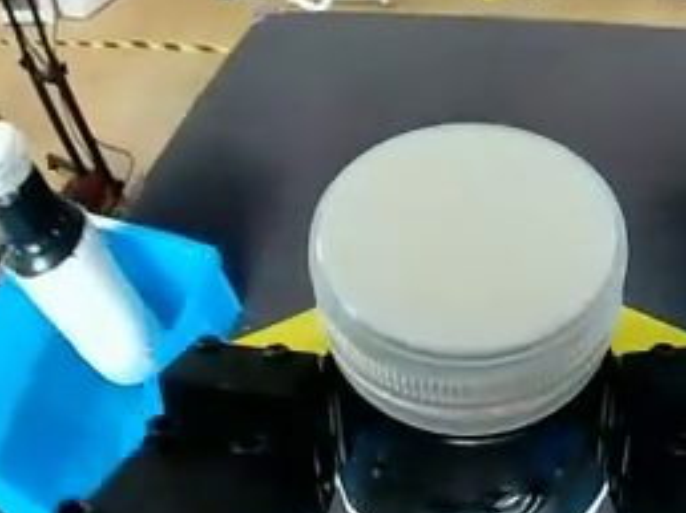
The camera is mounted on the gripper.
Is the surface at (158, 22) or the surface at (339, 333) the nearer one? the surface at (339, 333)
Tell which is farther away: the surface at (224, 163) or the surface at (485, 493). the surface at (224, 163)
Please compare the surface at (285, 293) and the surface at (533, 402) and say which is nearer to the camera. the surface at (533, 402)
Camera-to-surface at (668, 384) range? roughly 7.7 centimeters
